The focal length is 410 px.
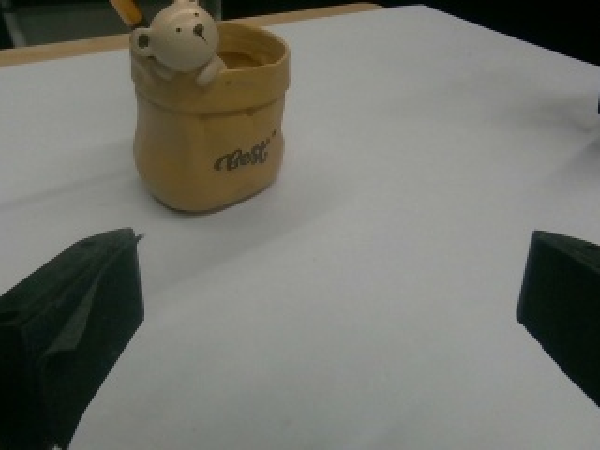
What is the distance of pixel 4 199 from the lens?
8.30 inches

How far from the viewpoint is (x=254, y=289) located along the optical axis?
18.7 cm

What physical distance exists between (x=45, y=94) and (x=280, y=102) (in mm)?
204

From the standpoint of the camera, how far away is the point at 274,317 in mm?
177

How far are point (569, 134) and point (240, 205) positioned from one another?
0.946ft

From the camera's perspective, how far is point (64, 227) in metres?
0.201

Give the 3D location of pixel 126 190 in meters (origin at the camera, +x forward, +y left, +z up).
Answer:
(0.229, 0.099, 0.020)

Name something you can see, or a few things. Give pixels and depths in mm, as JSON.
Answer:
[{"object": "little bear", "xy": [175, 34], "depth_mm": 152}]

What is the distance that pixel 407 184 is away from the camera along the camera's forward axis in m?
0.264

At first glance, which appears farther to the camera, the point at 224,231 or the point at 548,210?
the point at 548,210

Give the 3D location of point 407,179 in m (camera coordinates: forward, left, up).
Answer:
(0.268, -0.070, 0.030)

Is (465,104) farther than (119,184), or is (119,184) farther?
(465,104)

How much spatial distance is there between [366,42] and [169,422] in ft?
1.451

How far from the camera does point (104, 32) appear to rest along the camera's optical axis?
1.497 m

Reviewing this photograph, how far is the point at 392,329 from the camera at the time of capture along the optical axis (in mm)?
181

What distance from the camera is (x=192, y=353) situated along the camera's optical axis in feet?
0.524

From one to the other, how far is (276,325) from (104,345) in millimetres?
107

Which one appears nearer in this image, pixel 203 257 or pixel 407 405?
pixel 407 405
